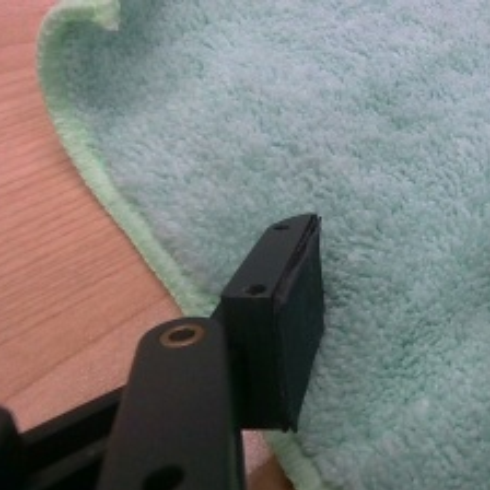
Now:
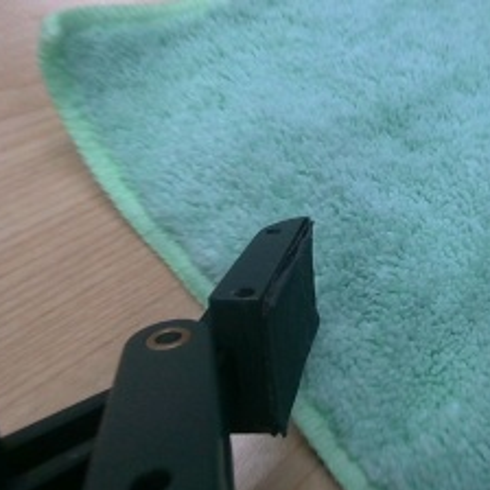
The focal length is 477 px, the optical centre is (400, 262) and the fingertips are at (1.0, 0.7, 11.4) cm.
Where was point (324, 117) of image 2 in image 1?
[307, 89]
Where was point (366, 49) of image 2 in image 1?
[359, 22]
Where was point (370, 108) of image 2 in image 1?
[358, 83]
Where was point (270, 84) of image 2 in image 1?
[253, 53]
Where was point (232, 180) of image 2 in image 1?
[203, 152]
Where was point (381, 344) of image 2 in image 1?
[347, 331]
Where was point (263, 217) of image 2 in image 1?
[231, 189]
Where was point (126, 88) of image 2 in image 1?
[109, 48]
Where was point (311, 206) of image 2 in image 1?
[284, 180]
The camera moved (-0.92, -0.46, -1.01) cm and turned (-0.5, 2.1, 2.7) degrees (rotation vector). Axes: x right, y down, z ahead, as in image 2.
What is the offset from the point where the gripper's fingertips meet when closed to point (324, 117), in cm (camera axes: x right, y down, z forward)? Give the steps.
In image 1: (307, 89)
Lens distortion: small
With the camera's turn undone = (307, 89) rotated by (0.5, -2.1, -2.7) degrees = (280, 88)
Disparity in x = 280 − 324 = -44 px
Pixels from centre = 280 − 400 = -120 px
Depth = (focal length × move right − pixels from centre × move ahead) / disparity = (477 × (-0.92) − (-120) × (-1.01)) / (-44) = (-438.84 − 121.2) / (-44) = -560.04 / (-44) = 12.7 cm
Right of the camera = (x − centre x) × depth / focal length = (324 − 400) × 12.7 / 477 = -2.0 cm
Down from the camera = (y − centre y) × depth / focal length = (117 − 262) × 12.7 / 477 = -3.9 cm
Offset = (right, down, depth) − fingertips = (-2.0, -3.9, 12.7) − (1.0, 0.7, 11.4) = (-3.0, -4.6, 1.3) cm
Between the fingers? no
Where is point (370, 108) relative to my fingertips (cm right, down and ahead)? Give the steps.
In image 1: (358, 83)
Lens distortion: small
With the camera's turn undone = (358, 83) rotated by (0.5, -2.1, -2.7) degrees = (332, 80)
Disparity in x = 332 − 370 = -38 px
Pixels from centre = 332 − 400 = -68 px
Depth = (focal length × move right − pixels from centre × move ahead) / disparity = (477 × (-0.92) − (-68) × (-1.01)) / (-38) = (-438.84 − 68.68) / (-38) = -507.52 / (-38) = 13.4 cm
Right of the camera = (x − centre x) × depth / focal length = (370 − 400) × 13.4 / 477 = -0.8 cm
Down from the camera = (y − centre y) × depth / focal length = (108 − 262) × 13.4 / 477 = -4.3 cm
Offset = (right, down, depth) − fingertips = (-0.8, -4.3, 13.4) − (1.0, 0.7, 11.4) = (-1.8, -5.0, 2.0) cm
Between the fingers? no
